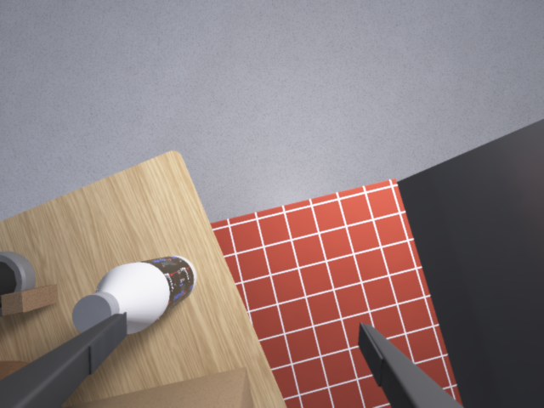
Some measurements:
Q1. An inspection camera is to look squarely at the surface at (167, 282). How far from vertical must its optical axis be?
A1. around 90°

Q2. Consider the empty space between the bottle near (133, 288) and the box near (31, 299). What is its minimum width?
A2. around 13.1 cm

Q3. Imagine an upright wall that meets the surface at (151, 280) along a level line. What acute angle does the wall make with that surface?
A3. around 26°

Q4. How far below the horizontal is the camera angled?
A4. around 83°

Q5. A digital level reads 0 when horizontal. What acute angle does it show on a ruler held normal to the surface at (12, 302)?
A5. around 90°

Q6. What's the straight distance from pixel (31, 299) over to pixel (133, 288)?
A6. around 21.6 cm

